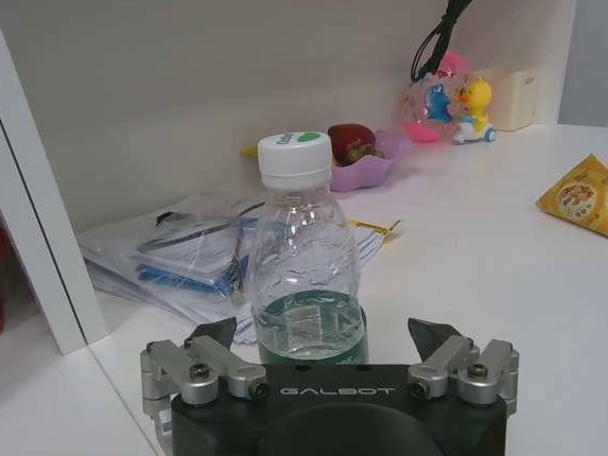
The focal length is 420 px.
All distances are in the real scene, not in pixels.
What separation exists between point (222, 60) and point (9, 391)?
0.493m

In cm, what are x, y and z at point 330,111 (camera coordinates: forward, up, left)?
(78.5, 21.9, -5.0)

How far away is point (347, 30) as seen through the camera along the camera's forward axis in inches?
29.96

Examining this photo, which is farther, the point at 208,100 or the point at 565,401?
the point at 208,100

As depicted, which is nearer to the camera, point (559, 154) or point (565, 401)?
point (565, 401)

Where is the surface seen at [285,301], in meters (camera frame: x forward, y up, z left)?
(0.191, -0.034, 0.008)

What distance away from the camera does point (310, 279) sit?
18.8cm

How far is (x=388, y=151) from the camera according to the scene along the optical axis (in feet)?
2.291

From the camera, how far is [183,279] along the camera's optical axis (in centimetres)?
37.9

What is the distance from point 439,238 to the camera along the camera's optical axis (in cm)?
46.6

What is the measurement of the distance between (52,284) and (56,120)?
10.54 inches

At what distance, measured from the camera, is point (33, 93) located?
0.470 meters

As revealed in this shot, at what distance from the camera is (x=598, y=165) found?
0.439 metres

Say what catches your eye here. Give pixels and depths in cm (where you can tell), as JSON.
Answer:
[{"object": "clear plastic water bottle", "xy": [308, 257]}, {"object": "yellow snack packet", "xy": [587, 196], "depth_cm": 45.1}]

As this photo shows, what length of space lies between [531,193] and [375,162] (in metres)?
0.215

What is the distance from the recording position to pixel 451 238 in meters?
0.464

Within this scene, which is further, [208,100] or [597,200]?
[208,100]

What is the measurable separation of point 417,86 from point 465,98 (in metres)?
0.096
